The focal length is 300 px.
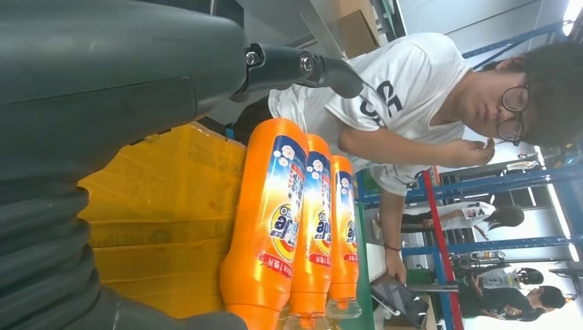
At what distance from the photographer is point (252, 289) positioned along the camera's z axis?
0.985ft

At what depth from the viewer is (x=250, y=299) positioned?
0.299 metres

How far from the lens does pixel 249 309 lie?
29.7 centimetres

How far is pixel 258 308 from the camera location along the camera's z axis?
29.9 centimetres
